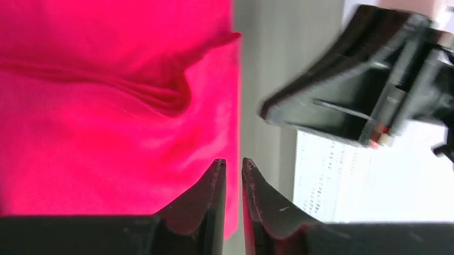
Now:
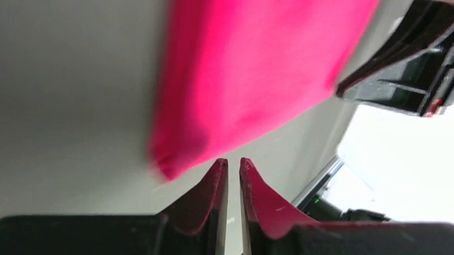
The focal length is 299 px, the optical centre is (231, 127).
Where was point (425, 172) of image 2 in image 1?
[387, 207]
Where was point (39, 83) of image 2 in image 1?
out of view
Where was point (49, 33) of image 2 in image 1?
out of view
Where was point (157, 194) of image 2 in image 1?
out of view
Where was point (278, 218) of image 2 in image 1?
on the gripper
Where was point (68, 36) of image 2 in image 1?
out of view
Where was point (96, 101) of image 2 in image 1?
out of view
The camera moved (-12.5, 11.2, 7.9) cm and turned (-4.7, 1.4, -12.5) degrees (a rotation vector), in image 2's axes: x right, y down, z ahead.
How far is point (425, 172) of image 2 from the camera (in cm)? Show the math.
Same point in image 1: (387, 207)
Lens distortion: small
Corrected for the turn = (387, 207) rotated by (4.7, -1.4, 12.5) degrees = (357, 210)
Disparity in x = 357 - 425 = -68 px
Pixels from centre = 357 - 231 = 126 px
Depth = (focal length × move right - pixels from centre × move ahead) / disparity = (299 × (-12.5) - 126 × 7.9) / (-68) = (-3737.5 - 995.4) / (-68) = -4732.9 / (-68) = 69.6 cm
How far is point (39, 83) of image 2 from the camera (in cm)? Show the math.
Same point in image 1: out of view, so can't triangulate
Depth by eye ≈ 9.1 cm
